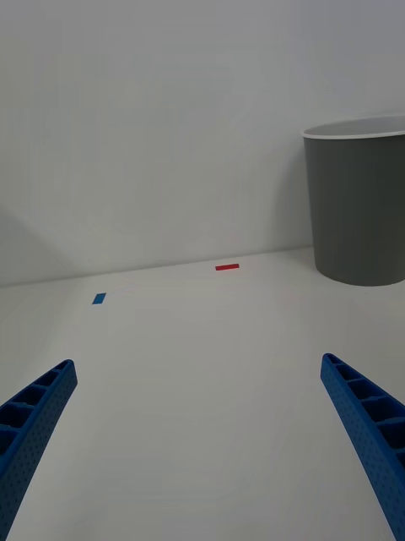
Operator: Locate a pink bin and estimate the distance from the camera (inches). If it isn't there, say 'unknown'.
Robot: unknown
